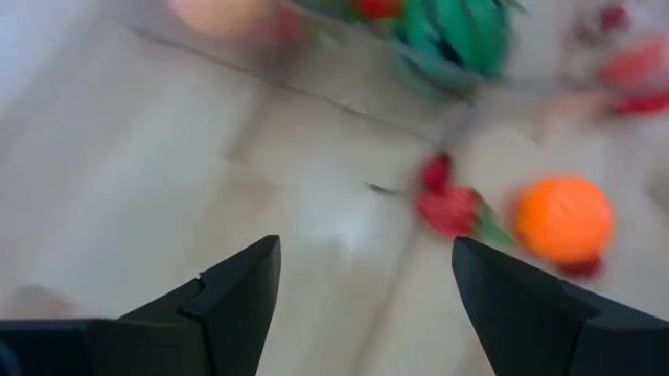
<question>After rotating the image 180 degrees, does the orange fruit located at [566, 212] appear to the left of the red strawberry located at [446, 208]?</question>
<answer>Yes.</answer>
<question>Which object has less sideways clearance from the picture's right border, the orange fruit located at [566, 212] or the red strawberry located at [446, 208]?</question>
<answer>The orange fruit.</answer>
